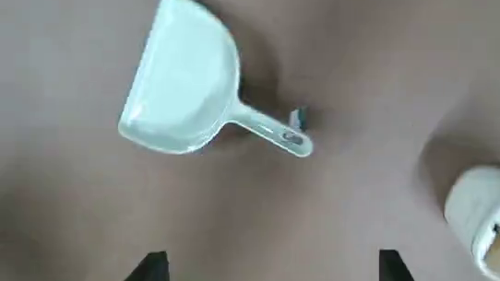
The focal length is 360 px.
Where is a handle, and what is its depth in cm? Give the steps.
Location: (290, 139)
Endpoints: (232, 111), (312, 150)
Apparent size = √((312 - 232)² + (150 - 111)²) = 89 px
Real size ≈ 12.3 cm
Distance from the camera = focal length · real size / apparent size = 360 · 12.3 / 89 = 49.8 cm
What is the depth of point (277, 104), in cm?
55.9
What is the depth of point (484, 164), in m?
0.566
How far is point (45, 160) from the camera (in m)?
0.593
